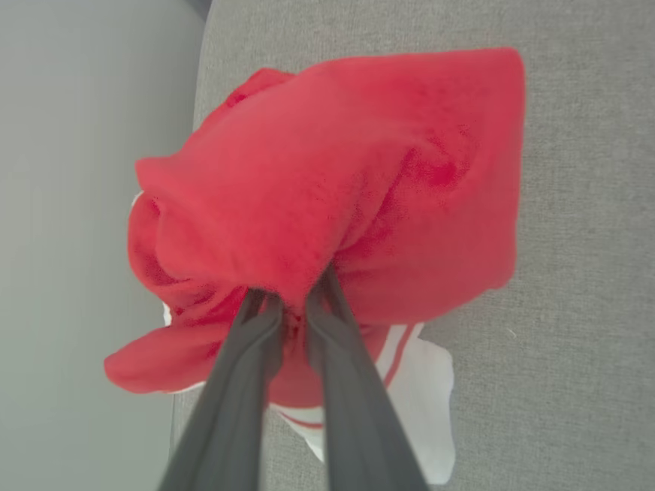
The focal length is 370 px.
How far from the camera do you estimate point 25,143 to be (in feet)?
1.005

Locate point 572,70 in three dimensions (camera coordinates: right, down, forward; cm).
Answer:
(14.1, -10.1, 21.2)

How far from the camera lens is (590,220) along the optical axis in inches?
8.05

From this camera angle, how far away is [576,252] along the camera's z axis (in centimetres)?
20.6

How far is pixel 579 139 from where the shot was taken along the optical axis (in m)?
0.208

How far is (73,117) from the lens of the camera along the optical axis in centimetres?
34.8

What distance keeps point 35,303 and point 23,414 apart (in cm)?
10.1

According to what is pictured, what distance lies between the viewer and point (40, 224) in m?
0.328

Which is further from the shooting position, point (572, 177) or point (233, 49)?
point (233, 49)

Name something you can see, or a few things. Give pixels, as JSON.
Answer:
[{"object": "garment", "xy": [343, 183]}]

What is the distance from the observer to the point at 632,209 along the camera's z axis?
200 mm

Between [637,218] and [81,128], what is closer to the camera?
[637,218]

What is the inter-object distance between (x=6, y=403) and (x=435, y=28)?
0.457 m

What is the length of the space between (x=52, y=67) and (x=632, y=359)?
0.491 metres

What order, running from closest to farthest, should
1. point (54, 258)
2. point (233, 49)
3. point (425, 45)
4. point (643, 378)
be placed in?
point (643, 378) → point (425, 45) → point (233, 49) → point (54, 258)

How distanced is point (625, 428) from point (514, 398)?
0.188 ft

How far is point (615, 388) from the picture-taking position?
199 millimetres

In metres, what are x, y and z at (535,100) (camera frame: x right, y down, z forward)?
(0.120, -0.084, 0.214)
